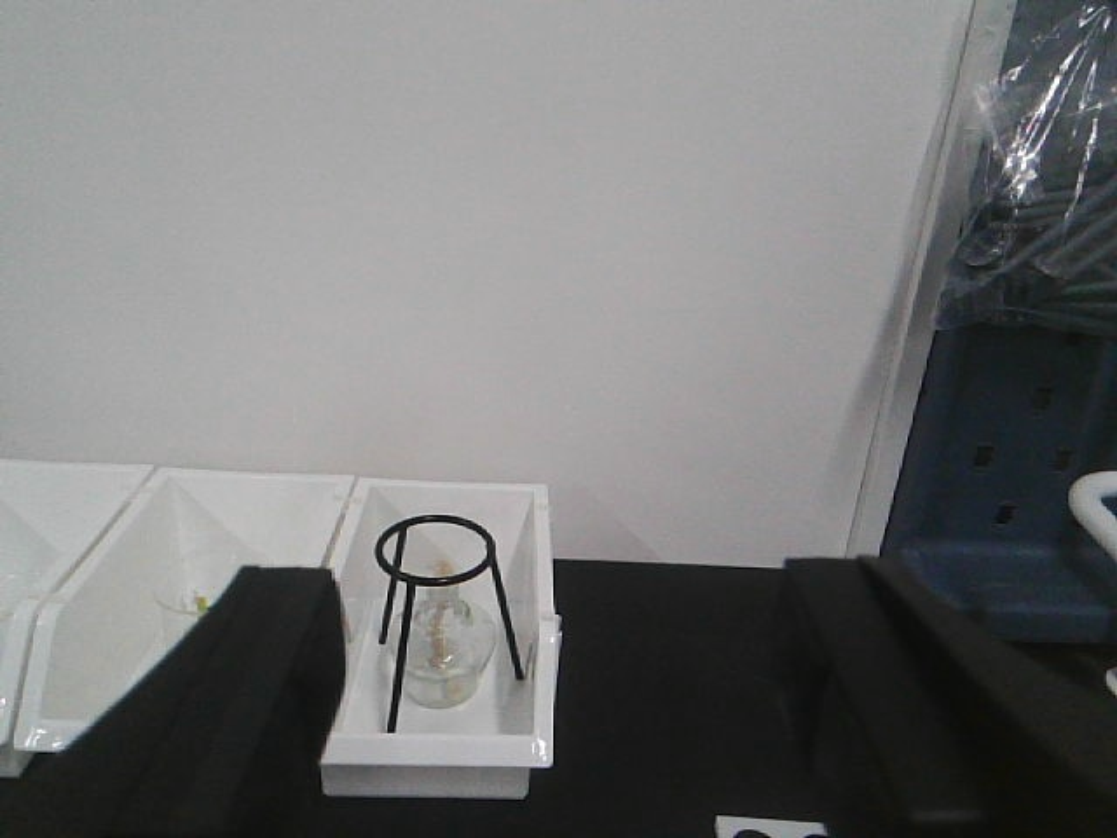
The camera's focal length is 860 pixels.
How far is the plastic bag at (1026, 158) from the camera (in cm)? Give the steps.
Real size ≈ 19.3 cm
Edge pixels: (1026, 53), (1026, 323)
Size in the image = 323 - 53 = 270 px
Depth = focal length × real size / size in the image = 860 × 19.3 / 270 = 61.5 cm
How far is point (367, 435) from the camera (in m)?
0.757
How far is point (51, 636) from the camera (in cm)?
52.8
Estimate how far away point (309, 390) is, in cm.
73.8
